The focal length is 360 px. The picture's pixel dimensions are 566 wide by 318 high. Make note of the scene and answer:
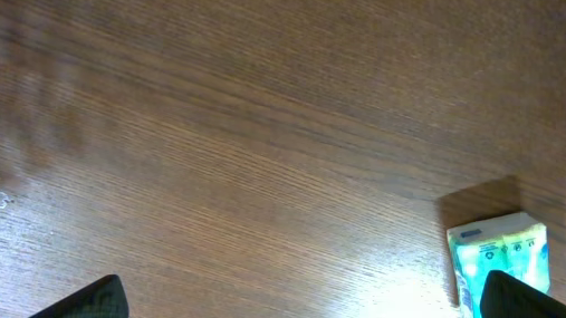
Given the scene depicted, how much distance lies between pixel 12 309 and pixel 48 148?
0.125 meters

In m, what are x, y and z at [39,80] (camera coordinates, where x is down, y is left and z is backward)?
(-0.044, 0.136, -0.212)

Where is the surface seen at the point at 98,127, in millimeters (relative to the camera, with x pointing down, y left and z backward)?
(-18, 107, -219)

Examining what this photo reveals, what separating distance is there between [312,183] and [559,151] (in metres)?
0.158

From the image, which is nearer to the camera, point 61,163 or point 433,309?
point 61,163

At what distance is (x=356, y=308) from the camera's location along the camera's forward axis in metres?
0.254

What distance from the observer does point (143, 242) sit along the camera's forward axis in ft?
0.792

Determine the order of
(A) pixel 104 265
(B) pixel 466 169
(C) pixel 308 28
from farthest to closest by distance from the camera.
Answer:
1. (A) pixel 104 265
2. (B) pixel 466 169
3. (C) pixel 308 28

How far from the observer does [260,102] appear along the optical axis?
0.212 metres

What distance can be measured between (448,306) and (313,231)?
0.385 feet

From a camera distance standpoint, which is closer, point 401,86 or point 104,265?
point 401,86

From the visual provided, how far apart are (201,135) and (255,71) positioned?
49 mm

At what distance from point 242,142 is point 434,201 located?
128mm

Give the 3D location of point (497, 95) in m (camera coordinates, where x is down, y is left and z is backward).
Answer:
(-0.038, -0.127, -0.206)

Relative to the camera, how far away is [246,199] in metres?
0.230

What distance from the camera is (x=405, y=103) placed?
209 millimetres

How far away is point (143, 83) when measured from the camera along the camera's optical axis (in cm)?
21.0

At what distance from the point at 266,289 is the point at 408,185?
120 mm

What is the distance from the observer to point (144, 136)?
0.720ft

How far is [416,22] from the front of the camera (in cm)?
19.6

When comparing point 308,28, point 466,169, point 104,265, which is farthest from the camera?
point 104,265

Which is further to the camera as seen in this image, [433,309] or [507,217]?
[433,309]

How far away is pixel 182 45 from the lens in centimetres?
20.3
